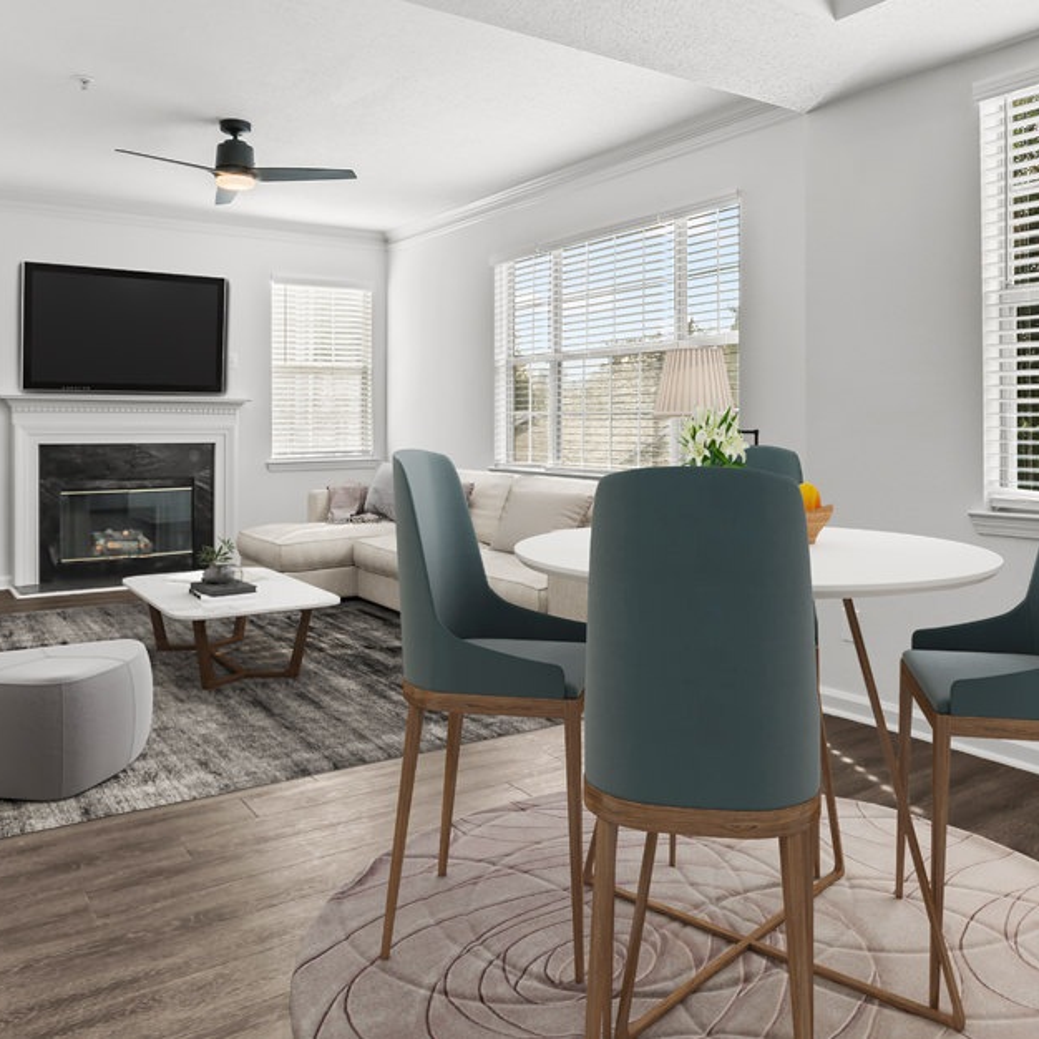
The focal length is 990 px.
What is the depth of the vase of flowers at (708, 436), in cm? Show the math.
Edge pixels: (679, 444), (747, 444)
Physical size: about 14.9 cm
Size in the image = 747 - 679 = 68 px
Depth = focal length * physical size / size in the image = 990 * 14.9 / 68 = 216.9 cm
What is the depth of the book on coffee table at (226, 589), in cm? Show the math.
Edge pixels: (188, 589), (256, 588)
Physical size: about 30.0 cm
Size in the image = sqrt((256 - 188)^2 + (589 - 588)^2) = 68 px
Depth = focal length * physical size / size in the image = 990 * 30.0 / 68 = 436.8 cm
